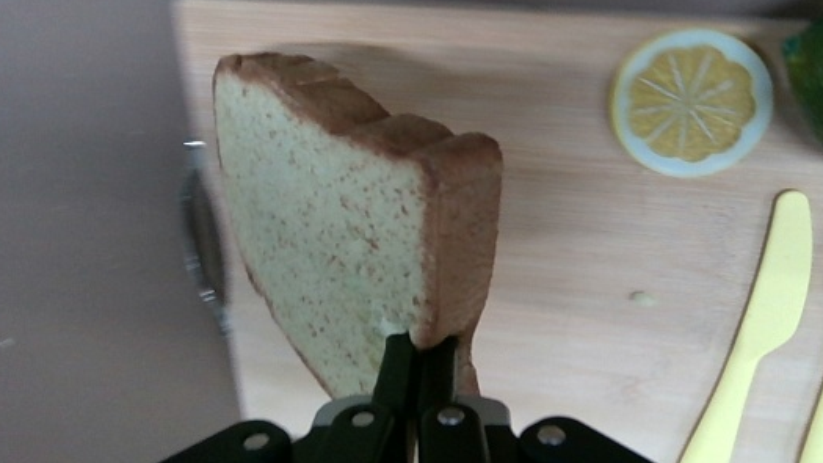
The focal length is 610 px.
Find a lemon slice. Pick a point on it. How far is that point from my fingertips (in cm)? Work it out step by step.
Where the fingertips would meet: pixel (422, 366), depth ≈ 16.4 cm
Lemon slice: pixel (690, 99), depth ≈ 22.6 cm
Forward = object depth - fingertip depth = 22.6 - 16.4 = 6.2 cm
Right of the fingertips ≈ 9.6 cm
Down from the fingertips ≈ -7.7 cm
Distance = √(forward² + right² + down²) = √(6.2² + 9.6² + (-7.7)²) = 13.8 cm
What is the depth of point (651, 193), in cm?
24.7
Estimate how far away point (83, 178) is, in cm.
29.6
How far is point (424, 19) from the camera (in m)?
0.233
